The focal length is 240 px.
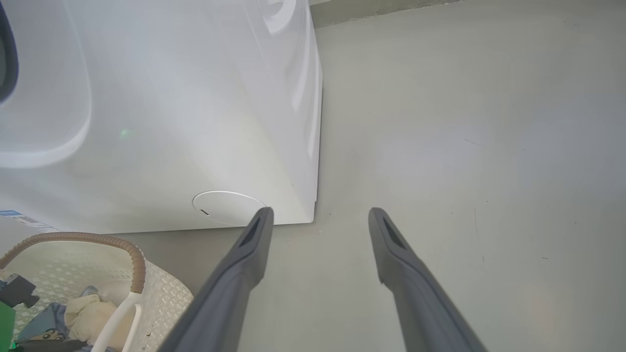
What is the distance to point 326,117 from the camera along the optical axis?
52.7cm

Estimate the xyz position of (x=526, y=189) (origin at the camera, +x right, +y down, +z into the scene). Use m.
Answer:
(0.313, 0.018, 0.342)

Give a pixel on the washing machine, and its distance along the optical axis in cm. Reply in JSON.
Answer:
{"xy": [171, 113], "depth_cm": 19.1}

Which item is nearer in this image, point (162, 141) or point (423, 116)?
point (162, 141)

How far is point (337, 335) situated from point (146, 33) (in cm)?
34.5

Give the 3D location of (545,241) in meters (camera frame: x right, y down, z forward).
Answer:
(0.298, 0.083, 0.296)

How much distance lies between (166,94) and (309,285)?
282 mm

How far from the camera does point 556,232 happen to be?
0.980 feet

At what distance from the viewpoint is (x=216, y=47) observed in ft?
0.486

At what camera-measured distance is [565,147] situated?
0.366 metres

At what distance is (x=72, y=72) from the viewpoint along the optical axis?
17.8 cm

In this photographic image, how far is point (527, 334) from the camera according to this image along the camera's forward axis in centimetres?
24.5

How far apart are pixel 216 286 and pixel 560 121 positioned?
1.900 feet

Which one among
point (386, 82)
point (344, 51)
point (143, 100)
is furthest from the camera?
point (344, 51)

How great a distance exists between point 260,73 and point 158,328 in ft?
0.970

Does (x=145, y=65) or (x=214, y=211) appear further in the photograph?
(x=214, y=211)

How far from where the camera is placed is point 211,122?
0.199 meters

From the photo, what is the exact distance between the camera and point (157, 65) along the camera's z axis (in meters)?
0.158
